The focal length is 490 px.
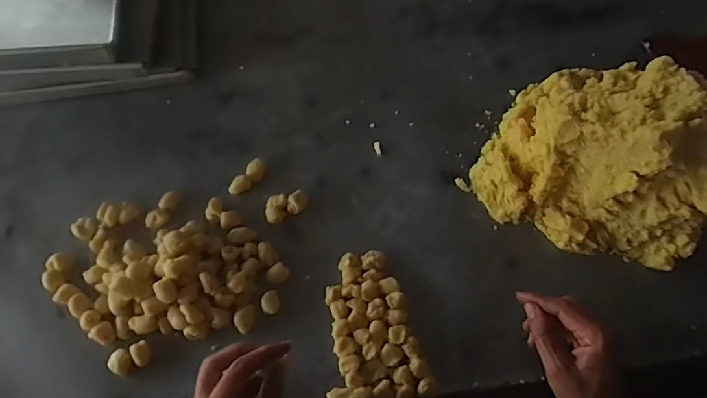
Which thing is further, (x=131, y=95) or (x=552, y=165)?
(x=131, y=95)

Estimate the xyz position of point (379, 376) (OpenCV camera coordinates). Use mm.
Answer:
(26, 172, 472)

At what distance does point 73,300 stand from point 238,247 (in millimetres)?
166

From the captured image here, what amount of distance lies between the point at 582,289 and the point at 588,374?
4.86 inches

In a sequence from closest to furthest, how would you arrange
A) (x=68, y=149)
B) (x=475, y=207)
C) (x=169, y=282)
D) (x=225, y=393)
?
1. (x=225, y=393)
2. (x=169, y=282)
3. (x=475, y=207)
4. (x=68, y=149)

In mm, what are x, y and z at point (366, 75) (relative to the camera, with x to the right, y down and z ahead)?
(19, -169, 668)

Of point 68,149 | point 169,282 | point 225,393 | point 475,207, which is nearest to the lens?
point 225,393

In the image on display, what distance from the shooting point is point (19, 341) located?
517 millimetres

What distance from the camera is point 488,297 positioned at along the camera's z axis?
516 mm

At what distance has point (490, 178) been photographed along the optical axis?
563 millimetres

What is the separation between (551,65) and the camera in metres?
0.678

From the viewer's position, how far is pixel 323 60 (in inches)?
26.74

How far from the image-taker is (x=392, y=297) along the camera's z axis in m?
0.509

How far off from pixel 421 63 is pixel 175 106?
1.092 ft

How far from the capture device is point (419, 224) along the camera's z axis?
1.822 ft

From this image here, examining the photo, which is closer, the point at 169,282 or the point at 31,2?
the point at 169,282

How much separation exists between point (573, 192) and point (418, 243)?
0.610 ft

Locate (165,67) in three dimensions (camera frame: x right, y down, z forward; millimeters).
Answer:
(-238, -168, 642)

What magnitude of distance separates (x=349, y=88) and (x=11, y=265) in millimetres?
437

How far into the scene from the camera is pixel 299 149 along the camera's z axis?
0.615 metres

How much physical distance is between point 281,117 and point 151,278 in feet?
0.816

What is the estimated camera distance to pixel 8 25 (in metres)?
0.625

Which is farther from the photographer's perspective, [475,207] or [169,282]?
[475,207]
